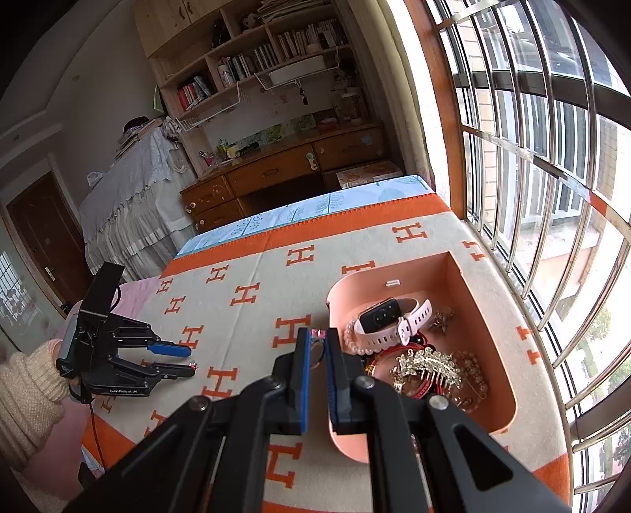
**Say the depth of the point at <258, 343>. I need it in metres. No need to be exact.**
0.28 metres

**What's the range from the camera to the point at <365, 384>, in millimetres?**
77 millimetres

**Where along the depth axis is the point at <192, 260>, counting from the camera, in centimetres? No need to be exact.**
53 centimetres

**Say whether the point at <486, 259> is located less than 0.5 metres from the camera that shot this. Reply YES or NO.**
YES

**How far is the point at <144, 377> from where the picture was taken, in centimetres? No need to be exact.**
20 centimetres

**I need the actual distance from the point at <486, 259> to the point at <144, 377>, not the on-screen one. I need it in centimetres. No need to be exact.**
43 centimetres

